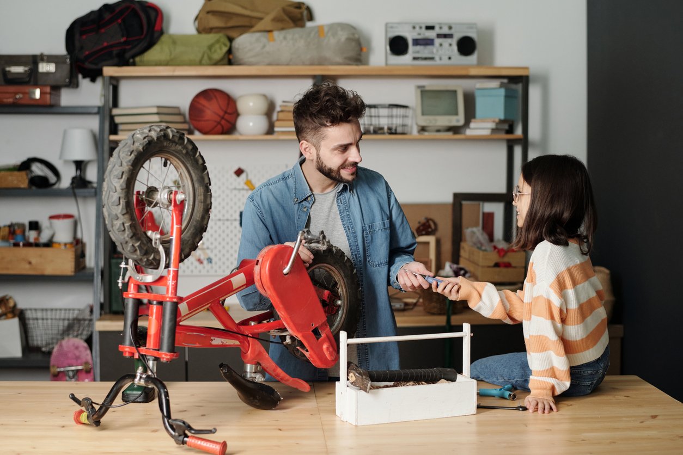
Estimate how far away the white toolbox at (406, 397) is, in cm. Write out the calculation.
Opposite edges: (335, 393), (477, 383)
Actual span: about 34.0 cm
Apparent span = sqrt((477 - 335)^2 + (393 - 383)^2) = 142 px
Focal length: about 670 px
Distance = focal length * actual span / apparent span = 670 * 34.0 / 142 = 160.4 cm
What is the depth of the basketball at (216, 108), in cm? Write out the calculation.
Opposite edges: (188, 111), (237, 111)
Actual span: about 27.2 cm
Apparent span = 237 - 188 = 49 px
Distance = focal length * actual span / apparent span = 670 * 27.2 / 49 = 371.9 cm
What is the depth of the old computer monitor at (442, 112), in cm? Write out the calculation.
Opposite edges: (415, 109), (464, 110)
Actual span: about 27.7 cm
Apparent span = sqrt((464 - 415)^2 + (110 - 109)^2) = 49 px
Distance = focal length * actual span / apparent span = 670 * 27.7 / 49 = 378.8 cm
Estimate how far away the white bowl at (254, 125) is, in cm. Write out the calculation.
Opposite edges: (235, 125), (269, 125)
Actual span: about 19.0 cm
Apparent span = 269 - 235 = 34 px
Distance = focal length * actual span / apparent span = 670 * 19.0 / 34 = 374.4 cm
